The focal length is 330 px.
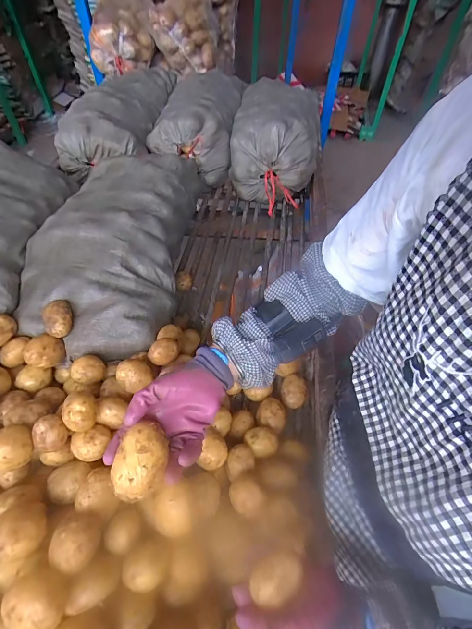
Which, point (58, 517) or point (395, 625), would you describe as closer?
point (395, 625)

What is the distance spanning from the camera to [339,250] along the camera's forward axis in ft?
1.322

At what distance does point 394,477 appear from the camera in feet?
0.962

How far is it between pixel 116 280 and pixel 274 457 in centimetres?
48.0

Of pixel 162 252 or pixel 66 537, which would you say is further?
pixel 162 252

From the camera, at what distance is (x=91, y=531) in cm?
44.2

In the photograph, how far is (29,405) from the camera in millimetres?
542

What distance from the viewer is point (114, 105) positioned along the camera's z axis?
4.031 ft

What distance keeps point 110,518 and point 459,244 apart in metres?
0.528

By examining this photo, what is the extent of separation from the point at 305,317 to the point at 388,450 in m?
0.181

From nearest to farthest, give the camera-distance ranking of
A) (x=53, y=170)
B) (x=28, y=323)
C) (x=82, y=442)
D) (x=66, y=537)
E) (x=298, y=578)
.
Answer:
(x=298, y=578), (x=66, y=537), (x=82, y=442), (x=28, y=323), (x=53, y=170)

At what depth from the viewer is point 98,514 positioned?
458 mm

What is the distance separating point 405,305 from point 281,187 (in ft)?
3.019

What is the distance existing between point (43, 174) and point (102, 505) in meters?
0.899

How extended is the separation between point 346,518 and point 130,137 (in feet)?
3.975

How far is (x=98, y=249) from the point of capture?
71.2cm

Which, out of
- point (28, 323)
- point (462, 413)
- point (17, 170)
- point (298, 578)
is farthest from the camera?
point (17, 170)

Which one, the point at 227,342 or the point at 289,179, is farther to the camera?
the point at 289,179

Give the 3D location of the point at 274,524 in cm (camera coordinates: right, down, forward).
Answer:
(5.8, 31.3, 48.7)

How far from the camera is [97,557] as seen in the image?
0.428 meters

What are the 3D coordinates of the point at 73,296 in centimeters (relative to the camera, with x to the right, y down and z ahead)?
(-34.0, -3.9, 68.1)

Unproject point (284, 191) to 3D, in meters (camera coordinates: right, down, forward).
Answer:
(0.166, -0.417, 1.108)

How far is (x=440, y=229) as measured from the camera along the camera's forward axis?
24.9 centimetres
